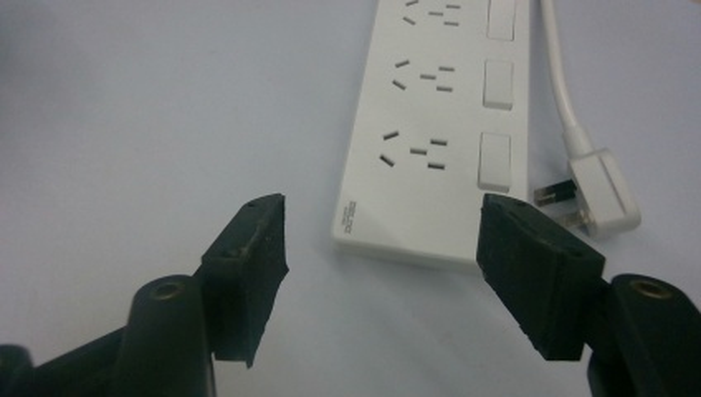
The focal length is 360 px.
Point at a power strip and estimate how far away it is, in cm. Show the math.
Position in the image: (438, 148)
Endpoints: (358, 113), (526, 141)
Span in the image = √((526 − 358)² + (141 − 113)²) = 170 px
Physical span ≈ 8.3 cm
Distance = focal length × physical span ÷ span in the image = 360 × 8.3 ÷ 170 = 17.6 cm
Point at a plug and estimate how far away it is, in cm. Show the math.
Position in the image: (607, 214)
Endpoints: (569, 168), (602, 236)
Span in the image = √((602 − 569)² + (236 − 168)²) = 76 px
Physical span ≈ 3.4 cm
Distance = focal length × physical span ÷ span in the image = 360 × 3.4 ÷ 76 = 16.1 cm
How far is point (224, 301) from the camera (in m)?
0.07
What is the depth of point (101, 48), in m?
0.25
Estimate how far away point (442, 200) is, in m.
0.16
